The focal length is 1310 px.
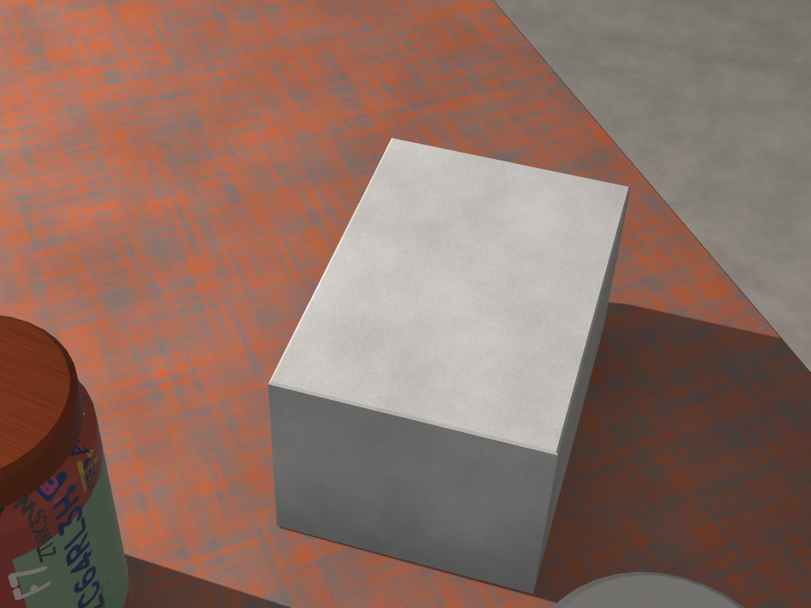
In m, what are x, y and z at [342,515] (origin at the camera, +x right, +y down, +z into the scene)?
(-0.022, 0.074, 0.461)

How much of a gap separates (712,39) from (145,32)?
54.44 inches

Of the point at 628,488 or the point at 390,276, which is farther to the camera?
the point at 628,488

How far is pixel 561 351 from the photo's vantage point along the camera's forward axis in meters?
0.44

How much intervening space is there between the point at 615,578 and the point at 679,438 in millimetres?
103

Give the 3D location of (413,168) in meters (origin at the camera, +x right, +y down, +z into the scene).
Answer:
(0.003, -0.052, 0.504)

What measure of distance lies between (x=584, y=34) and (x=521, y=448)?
5.248 feet

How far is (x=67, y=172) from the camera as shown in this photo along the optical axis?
61.9 centimetres

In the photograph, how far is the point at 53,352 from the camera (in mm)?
377

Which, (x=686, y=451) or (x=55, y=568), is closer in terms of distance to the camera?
(x=55, y=568)

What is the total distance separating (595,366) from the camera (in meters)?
0.54

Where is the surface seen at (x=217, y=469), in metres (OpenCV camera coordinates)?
(-0.071, 0.062, 0.496)

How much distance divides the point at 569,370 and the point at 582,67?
4.901ft

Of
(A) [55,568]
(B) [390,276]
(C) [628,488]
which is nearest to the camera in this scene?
(A) [55,568]

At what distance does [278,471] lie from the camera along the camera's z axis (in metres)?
0.45

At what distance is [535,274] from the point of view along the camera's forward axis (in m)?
0.46

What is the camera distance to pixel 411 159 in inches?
20.00

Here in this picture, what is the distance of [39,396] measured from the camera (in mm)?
365

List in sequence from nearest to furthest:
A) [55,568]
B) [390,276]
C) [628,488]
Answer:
[55,568] < [390,276] < [628,488]

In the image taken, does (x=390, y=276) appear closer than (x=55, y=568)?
No

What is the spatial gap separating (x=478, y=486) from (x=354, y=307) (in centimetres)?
7.4

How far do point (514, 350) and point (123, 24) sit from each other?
0.37 m

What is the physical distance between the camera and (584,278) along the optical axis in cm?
46.3
